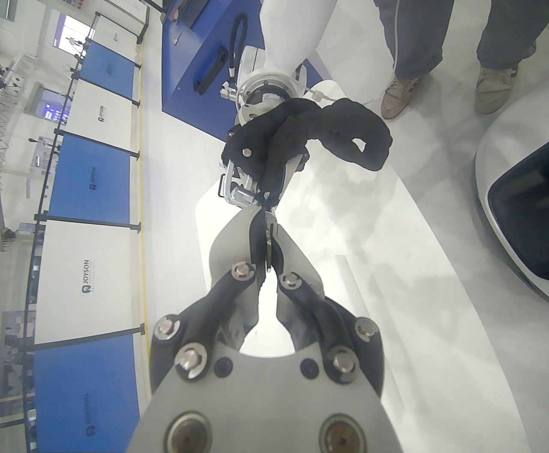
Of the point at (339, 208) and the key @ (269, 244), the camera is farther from the point at (339, 208).
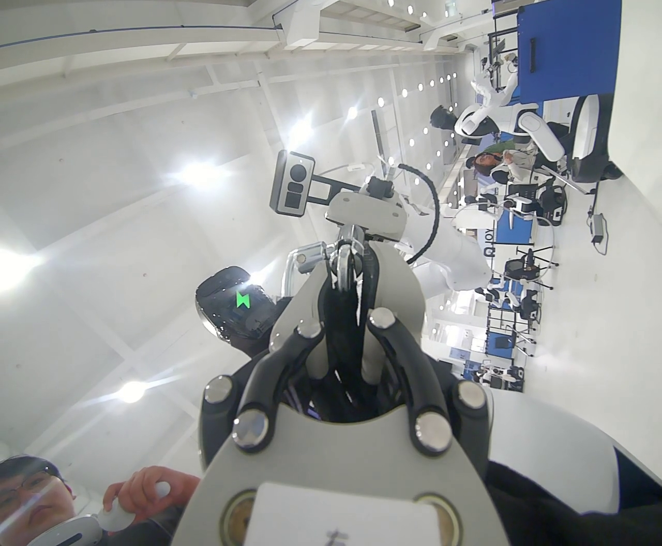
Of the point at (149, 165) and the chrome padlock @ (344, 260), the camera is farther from the point at (149, 165).
